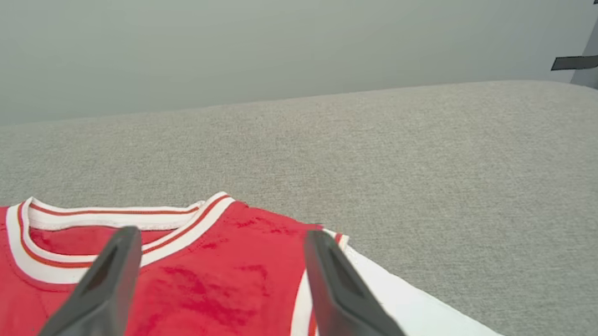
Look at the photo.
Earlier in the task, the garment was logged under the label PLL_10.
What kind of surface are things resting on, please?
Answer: They are resting on a grey, fabric-like surface.
Compare point (541, 209) with the pale wall panel at pixel (175, 4): which one is closer to the camera?
Answer: Point (541, 209).
point (437, 150) further than 8 inches from cam
Answer: Yes.
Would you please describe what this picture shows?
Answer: A red garment with white and red striped trim at the neck lies on a grey textured surface, with two blurry dark gripper fingers in the foreground and a pale wall behind.
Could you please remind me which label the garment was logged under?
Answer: The garment was logged under the label PLL_10.
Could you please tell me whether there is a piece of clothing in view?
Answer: Yes, there is.
